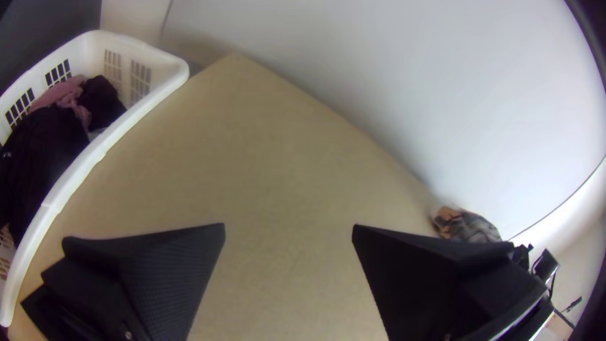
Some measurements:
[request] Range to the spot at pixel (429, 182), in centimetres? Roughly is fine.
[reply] ~67 centimetres
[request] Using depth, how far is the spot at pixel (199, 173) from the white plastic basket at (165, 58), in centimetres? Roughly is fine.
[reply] ~26 centimetres
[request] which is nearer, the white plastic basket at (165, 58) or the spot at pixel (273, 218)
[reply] the spot at pixel (273, 218)
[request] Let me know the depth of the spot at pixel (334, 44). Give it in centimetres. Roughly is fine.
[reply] ~48 centimetres
